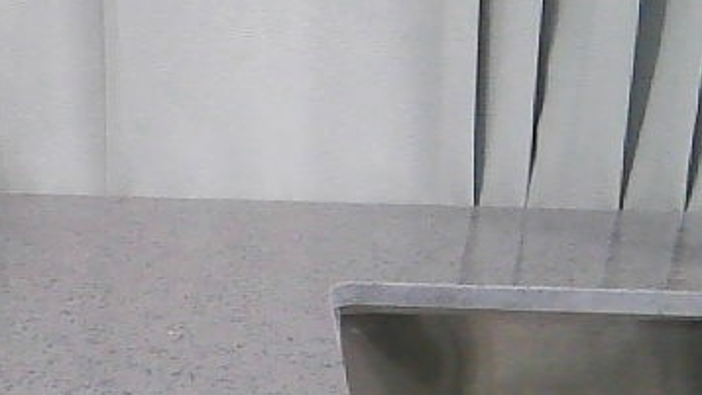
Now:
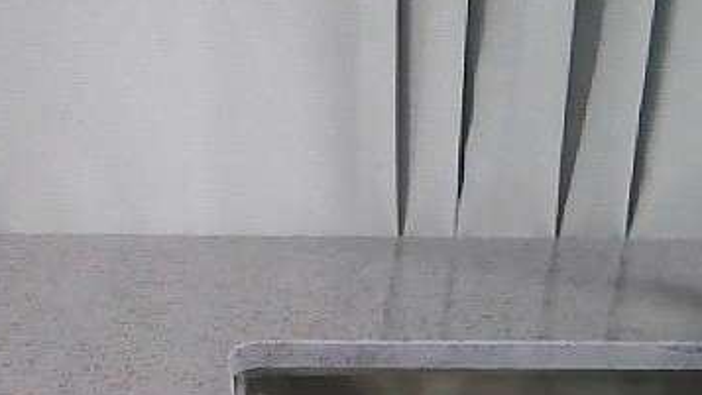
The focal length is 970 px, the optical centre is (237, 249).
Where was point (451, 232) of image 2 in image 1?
[522, 203]
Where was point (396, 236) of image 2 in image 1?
[472, 206]
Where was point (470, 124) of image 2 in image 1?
[543, 107]
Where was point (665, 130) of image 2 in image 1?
out of view
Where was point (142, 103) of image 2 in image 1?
[251, 84]
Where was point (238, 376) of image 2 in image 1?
[336, 309]
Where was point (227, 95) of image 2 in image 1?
[325, 78]
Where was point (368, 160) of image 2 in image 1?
[449, 137]
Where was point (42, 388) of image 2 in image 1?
[177, 309]
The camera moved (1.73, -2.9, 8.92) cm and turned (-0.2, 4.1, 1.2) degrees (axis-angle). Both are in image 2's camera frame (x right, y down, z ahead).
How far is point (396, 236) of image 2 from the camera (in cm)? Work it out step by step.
In image 1: (472, 206)
Lens distortion: small
Corrected for the turn = (472, 206) rotated by (0.2, -4.1, -1.2) degrees = (399, 199)
Parallax in y = 199 - 236 = -37 px
Pixels from centre = 199 - 249 = -50 px
Depth = (focal length * move down - pixels from centre * move ahead) / parallax = (970 * (-2.9) - (-50) * 8.92) / (-37) = (-2813 - (-446)) / (-37) = -2367 / (-37) = 64.0 cm
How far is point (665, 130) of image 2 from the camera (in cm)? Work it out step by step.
In image 1: out of view, so can't triangulate
Depth ~ 62.6 cm
